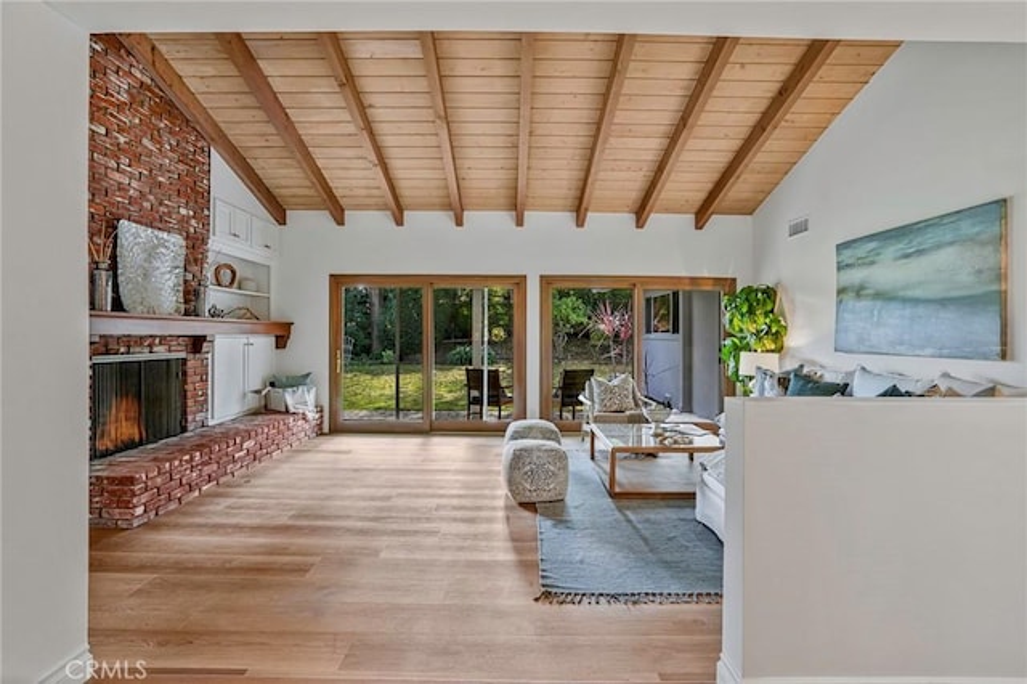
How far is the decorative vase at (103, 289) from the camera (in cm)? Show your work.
Opposite edges: (102, 261), (102, 311)
True size ≈ 36.1 cm
Size in pixels = 311 − 261 = 50 px
Focal length ≈ 550 px
Distance = focal length × true size ÷ size in pixels = 550 × 36.1 ÷ 50 = 397.1 cm
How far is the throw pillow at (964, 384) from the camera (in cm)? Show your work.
Opposite edges: (933, 383), (996, 387)
True size ≈ 36.6 cm
Size in pixels = √((996 − 933)² + (387 − 383)²) = 63 px
Distance = focal length × true size ÷ size in pixels = 550 × 36.6 ÷ 63 = 319.5 cm
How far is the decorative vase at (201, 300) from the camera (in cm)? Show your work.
Opposite edges: (200, 283), (200, 316)
True size ≈ 30.9 cm
Size in pixels = 316 − 283 = 33 px
Distance = focal length × true size ÷ size in pixels = 550 × 30.9 ÷ 33 = 515.0 cm
